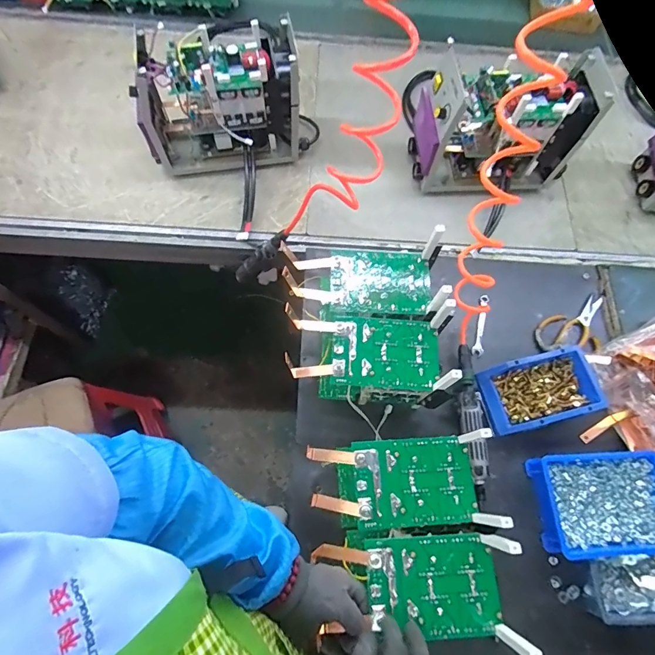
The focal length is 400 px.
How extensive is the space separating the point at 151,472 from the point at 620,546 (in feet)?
2.23

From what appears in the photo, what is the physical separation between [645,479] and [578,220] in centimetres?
54.8

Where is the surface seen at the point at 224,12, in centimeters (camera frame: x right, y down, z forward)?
(-27.7, -84.7, 106.7)

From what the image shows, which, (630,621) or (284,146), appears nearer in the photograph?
(630,621)

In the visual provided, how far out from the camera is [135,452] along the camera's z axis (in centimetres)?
33.9

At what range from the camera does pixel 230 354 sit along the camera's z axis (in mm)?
1489

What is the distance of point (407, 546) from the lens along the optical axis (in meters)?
0.52

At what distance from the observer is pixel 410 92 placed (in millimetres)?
1016

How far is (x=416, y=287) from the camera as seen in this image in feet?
2.14

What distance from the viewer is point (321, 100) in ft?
3.30

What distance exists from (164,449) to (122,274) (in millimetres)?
1304

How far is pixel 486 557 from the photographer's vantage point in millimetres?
514

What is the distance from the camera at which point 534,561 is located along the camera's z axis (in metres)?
0.64

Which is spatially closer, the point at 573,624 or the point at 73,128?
the point at 573,624

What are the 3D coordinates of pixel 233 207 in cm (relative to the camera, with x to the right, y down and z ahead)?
(-20.3, -26.0, 85.9)

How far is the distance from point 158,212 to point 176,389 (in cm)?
78.5

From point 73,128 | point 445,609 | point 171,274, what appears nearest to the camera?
point 445,609

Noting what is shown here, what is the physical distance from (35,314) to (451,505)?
3.988 feet

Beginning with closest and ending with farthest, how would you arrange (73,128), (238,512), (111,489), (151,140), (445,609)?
(111,489) → (238,512) → (445,609) → (151,140) → (73,128)

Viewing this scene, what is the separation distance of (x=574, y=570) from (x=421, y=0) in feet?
4.57

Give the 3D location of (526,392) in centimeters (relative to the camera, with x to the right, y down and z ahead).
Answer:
(34.2, 11.2, 68.4)

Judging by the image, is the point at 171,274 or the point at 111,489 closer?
the point at 111,489

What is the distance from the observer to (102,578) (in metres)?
0.20
